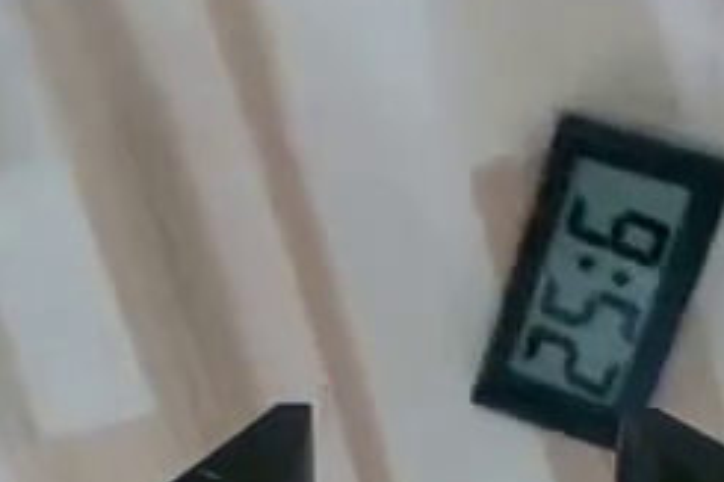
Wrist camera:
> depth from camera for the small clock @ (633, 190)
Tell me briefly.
In camera coordinates, the small clock @ (633, 190) has a depth of 7.1 inches.
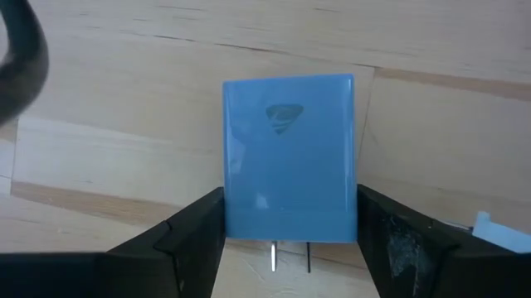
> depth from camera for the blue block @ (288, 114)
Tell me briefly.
In camera coordinates, the blue block @ (288, 114) has a depth of 3.6 inches.
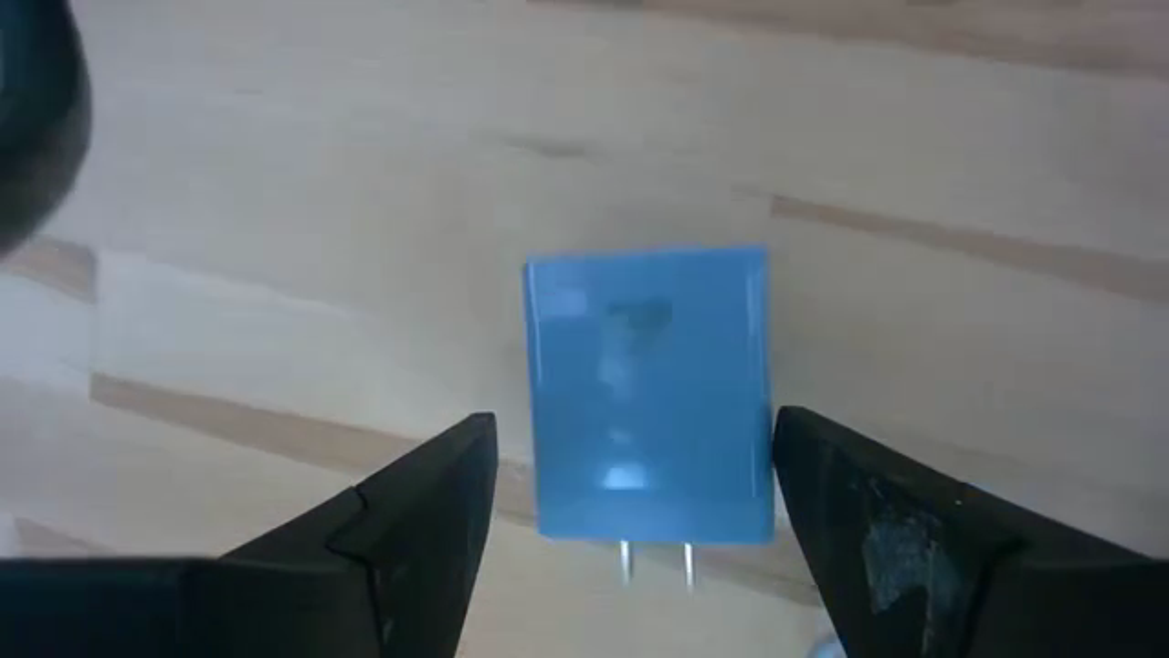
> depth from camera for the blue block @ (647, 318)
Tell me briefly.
In camera coordinates, the blue block @ (647, 318) has a depth of 3.8 inches.
